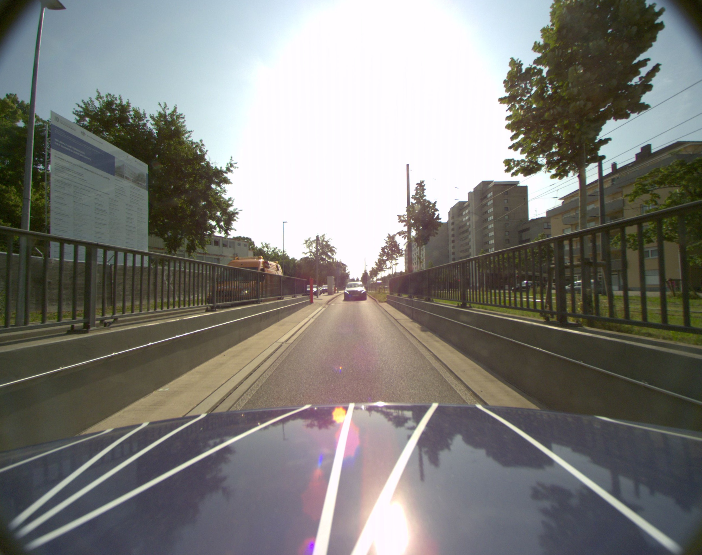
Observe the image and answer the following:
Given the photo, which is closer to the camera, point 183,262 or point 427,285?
point 427,285

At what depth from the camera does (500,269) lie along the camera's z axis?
3.91 m

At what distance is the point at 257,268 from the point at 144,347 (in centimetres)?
886

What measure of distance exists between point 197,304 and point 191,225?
26087mm

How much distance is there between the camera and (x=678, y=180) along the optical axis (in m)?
23.5

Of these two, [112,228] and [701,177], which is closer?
[112,228]

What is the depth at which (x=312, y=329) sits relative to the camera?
8412 mm

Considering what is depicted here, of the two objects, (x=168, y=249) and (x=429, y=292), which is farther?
(x=168, y=249)

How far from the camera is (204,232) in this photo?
24.8 m

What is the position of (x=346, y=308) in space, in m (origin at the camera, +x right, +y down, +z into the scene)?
(-0.35, 1.64, 14.42)

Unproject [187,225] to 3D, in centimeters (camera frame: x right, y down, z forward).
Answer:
(-1786, -596, 2674)

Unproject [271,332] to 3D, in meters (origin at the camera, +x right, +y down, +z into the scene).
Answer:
(-2.58, 1.67, 7.84)

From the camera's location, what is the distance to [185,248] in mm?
31873

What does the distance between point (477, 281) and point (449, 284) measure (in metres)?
1.36

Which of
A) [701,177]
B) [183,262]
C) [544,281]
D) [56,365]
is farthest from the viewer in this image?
[183,262]

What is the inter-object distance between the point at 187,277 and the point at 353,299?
56.6ft

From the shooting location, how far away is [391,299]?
1372 centimetres

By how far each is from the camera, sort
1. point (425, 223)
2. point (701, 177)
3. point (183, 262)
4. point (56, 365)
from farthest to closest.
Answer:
point (183, 262), point (701, 177), point (425, 223), point (56, 365)

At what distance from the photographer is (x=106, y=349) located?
2.78 m

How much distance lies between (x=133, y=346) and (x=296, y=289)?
394 inches

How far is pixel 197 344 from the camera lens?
4342 millimetres

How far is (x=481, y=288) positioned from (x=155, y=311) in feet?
17.7

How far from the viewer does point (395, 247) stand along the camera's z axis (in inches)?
933
